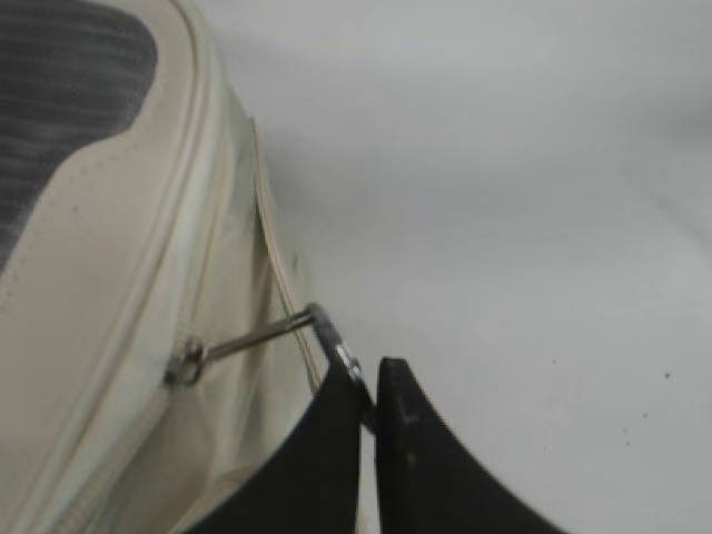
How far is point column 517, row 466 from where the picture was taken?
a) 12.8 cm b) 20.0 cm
b

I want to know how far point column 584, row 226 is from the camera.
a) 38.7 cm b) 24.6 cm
b

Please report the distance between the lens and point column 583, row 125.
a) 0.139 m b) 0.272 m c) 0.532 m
b

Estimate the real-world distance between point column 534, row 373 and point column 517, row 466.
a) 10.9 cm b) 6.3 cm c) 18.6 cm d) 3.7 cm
d

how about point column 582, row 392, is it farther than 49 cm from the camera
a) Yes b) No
b

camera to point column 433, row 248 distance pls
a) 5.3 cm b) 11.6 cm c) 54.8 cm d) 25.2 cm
d

